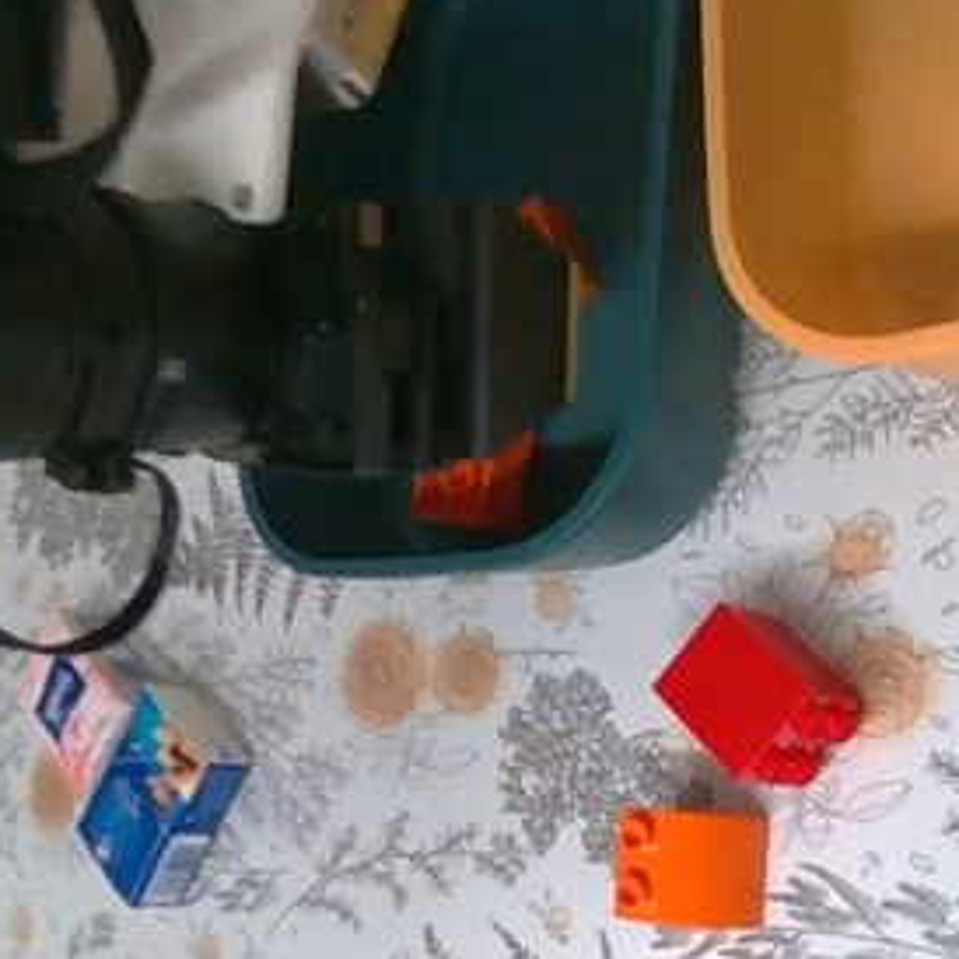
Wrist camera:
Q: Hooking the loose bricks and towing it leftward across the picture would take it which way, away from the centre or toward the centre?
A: Toward the centre.
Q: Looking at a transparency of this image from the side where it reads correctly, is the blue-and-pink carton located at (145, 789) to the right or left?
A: Left.
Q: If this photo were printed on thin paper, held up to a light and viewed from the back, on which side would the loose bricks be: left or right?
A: Left.
